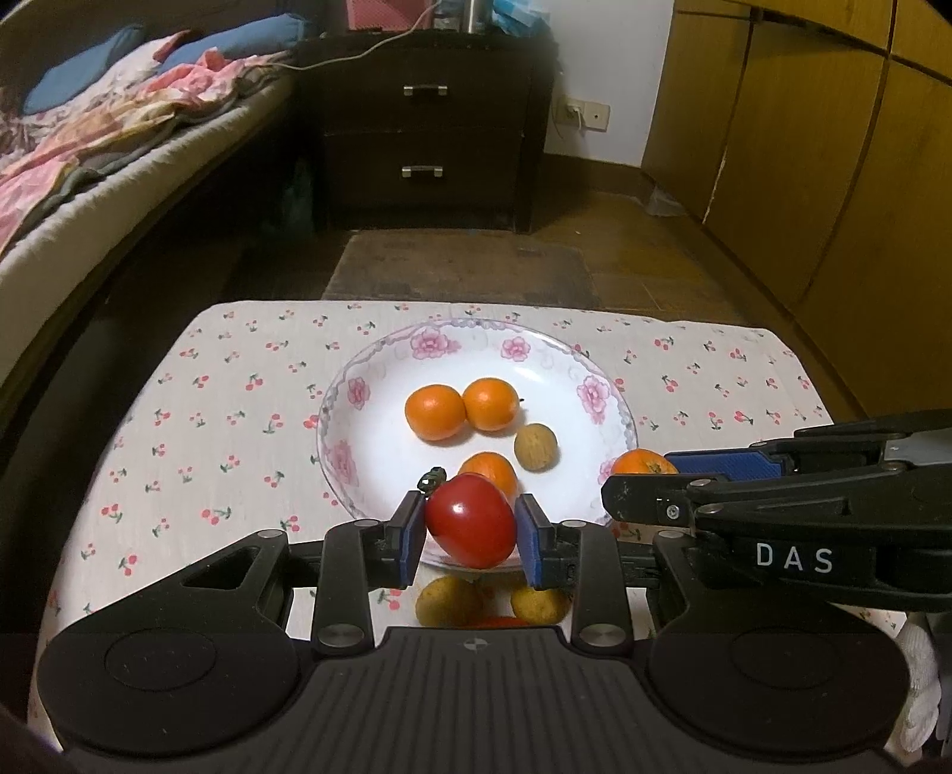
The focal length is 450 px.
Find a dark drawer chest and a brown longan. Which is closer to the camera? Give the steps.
Dark drawer chest: at (429, 131), depth ≈ 84.8 cm
Brown longan: at (535, 447), depth ≈ 25.4 cm
Comparison: 25.4 < 84.8
Answer: brown longan
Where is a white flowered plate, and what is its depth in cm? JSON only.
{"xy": [381, 370], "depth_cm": 28.9}
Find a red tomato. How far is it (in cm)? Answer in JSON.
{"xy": [469, 520], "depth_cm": 14.5}
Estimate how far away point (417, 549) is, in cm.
12.5
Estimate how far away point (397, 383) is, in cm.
29.4
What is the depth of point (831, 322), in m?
0.626
